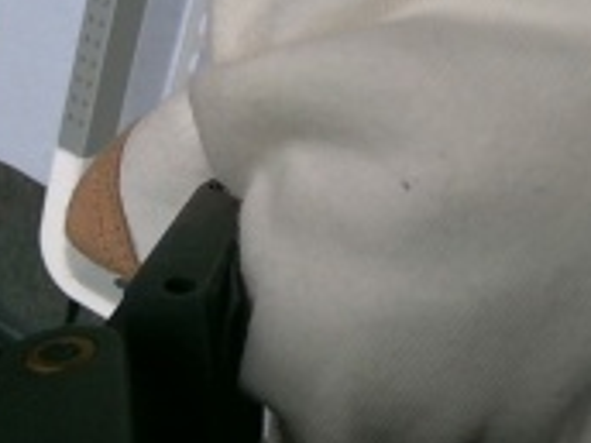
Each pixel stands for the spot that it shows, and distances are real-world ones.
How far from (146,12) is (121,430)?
0.654 ft

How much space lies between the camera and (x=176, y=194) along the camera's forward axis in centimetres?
11.3

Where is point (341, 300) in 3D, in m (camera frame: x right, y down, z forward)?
(0.005, 0.008, 0.074)

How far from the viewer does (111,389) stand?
0.070m

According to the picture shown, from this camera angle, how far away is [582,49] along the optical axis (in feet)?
0.212

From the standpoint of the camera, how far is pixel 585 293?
0.225 ft

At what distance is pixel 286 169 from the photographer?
0.079 meters

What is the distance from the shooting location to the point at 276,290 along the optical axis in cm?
7.9

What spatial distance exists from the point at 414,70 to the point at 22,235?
1.313m

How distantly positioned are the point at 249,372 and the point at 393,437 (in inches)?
0.70

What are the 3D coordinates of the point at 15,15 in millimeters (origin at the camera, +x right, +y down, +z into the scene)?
(-118, -89, 339)

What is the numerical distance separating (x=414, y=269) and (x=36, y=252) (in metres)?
1.299

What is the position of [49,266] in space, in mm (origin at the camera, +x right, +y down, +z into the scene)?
(-80, 15, 262)

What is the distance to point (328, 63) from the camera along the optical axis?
73 millimetres

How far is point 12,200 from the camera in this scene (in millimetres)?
1295

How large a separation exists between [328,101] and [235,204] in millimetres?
26

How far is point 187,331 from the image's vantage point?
0.077 m
